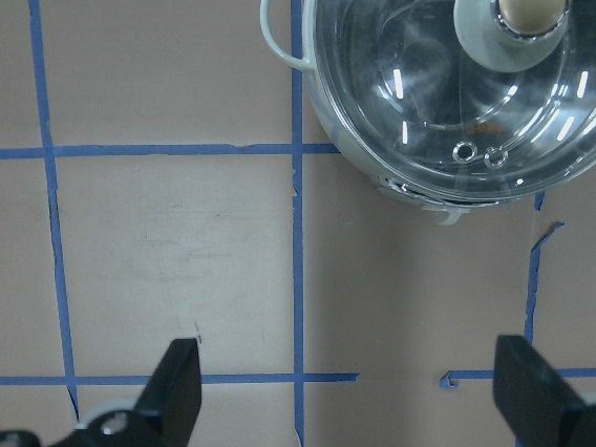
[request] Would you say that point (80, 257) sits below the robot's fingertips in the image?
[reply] no
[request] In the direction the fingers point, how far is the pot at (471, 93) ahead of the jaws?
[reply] 27.5 centimeters
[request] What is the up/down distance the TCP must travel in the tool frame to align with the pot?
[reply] 9.9 centimeters up
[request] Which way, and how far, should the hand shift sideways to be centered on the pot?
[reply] 11.5 centimeters to the right
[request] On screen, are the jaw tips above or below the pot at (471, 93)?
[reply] below
